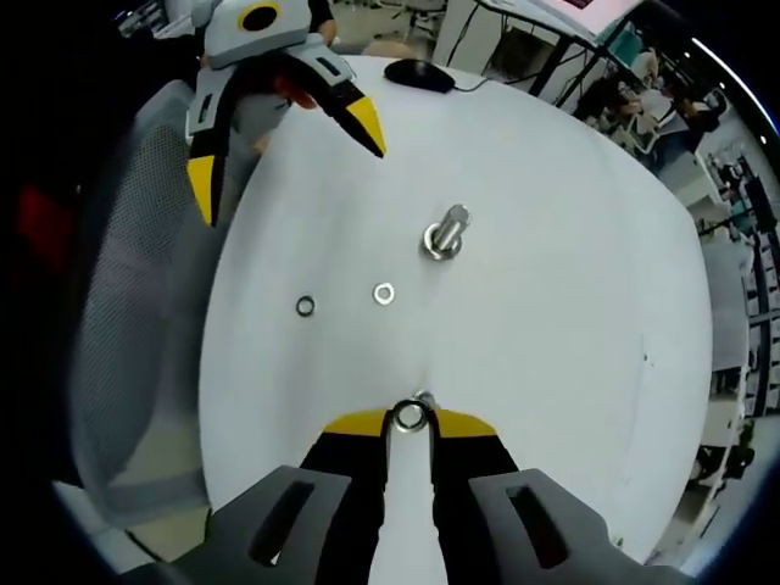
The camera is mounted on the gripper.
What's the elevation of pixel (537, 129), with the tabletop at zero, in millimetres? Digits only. 0
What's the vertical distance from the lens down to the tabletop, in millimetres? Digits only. 226
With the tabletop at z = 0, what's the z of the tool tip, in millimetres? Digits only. 92
